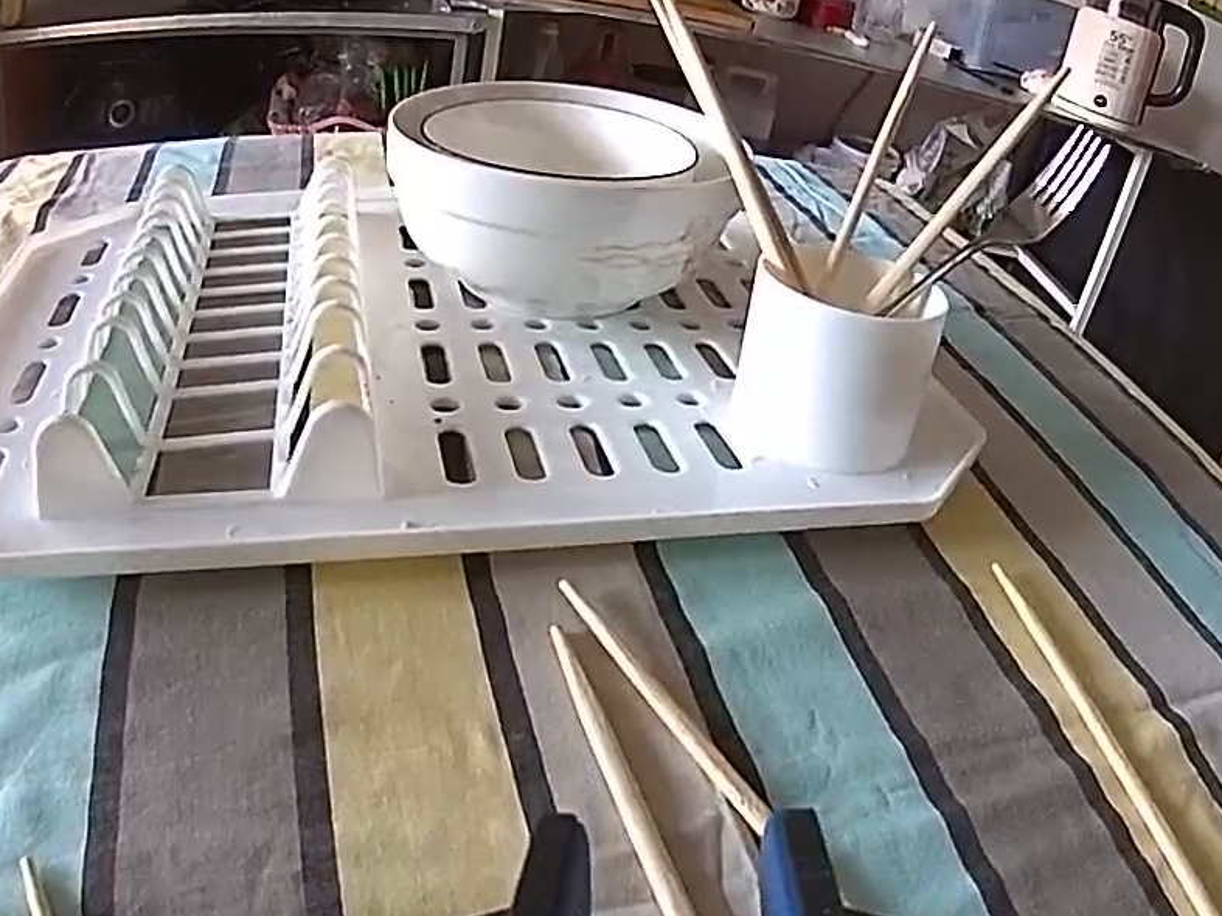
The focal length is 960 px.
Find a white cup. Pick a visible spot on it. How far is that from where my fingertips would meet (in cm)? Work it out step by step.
Where the fingertips would meet: pixel (666, 843), depth ≈ 13.1 cm
White cup: pixel (834, 384), depth ≈ 30.4 cm
Forward = object depth − fingertip depth = 30.4 − 13.1 = 17.3 cm
Right of the fingertips ≈ 5.5 cm
Down from the fingertips ≈ -10.3 cm
Distance = √(forward² + right² + down²) = √(17.3² + 5.5² + (-10.3)²) = 20.9 cm
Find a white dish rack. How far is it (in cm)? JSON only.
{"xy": [196, 378], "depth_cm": 31.2}
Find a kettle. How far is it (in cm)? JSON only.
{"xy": [1118, 41], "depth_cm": 112.7}
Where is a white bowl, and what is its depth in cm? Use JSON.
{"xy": [567, 202], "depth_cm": 31.7}
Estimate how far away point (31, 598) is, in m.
0.226
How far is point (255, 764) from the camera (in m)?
0.207
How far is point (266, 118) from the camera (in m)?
1.191
